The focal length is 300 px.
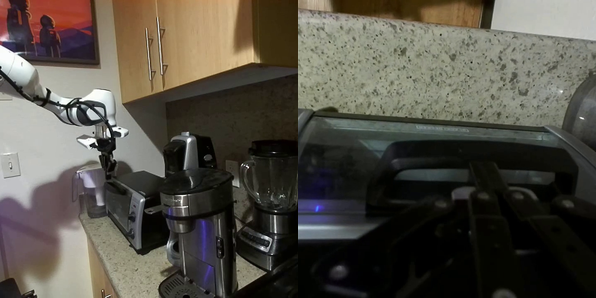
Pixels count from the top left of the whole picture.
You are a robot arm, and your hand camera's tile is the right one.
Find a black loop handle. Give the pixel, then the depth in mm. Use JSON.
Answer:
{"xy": [474, 150], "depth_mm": 206}

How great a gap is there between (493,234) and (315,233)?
149 millimetres

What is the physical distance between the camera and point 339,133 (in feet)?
0.984

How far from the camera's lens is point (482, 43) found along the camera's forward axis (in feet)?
1.286

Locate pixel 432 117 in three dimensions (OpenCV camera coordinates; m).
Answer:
(-0.020, -0.043, 0.412)

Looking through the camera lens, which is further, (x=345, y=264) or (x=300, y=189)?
(x=300, y=189)

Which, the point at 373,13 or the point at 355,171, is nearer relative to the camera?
the point at 355,171

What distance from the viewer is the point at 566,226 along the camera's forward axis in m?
0.102

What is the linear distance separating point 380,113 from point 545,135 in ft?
0.689

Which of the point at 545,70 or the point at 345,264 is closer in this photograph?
the point at 345,264

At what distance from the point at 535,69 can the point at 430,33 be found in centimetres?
15.0

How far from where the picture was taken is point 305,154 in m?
0.257

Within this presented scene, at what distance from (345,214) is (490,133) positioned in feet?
0.665

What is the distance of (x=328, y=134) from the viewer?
0.293m

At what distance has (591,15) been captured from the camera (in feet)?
2.039

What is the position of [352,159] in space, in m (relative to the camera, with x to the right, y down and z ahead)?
(-0.085, 0.009, 0.266)

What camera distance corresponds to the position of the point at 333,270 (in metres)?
0.083

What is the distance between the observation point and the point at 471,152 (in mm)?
205
